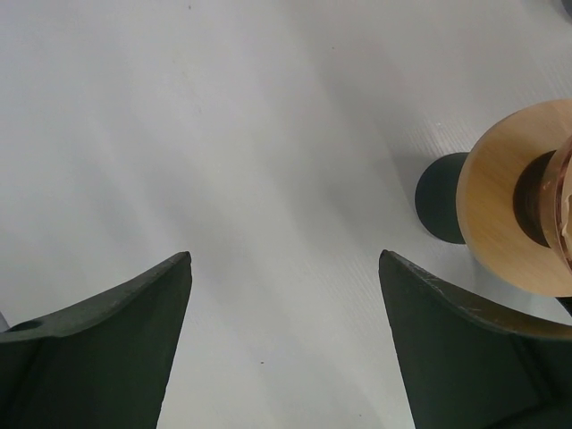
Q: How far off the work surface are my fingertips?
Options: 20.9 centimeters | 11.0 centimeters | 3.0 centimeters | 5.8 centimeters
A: 20.9 centimeters
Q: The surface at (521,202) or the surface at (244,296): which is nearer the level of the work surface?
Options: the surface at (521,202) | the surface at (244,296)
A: the surface at (244,296)
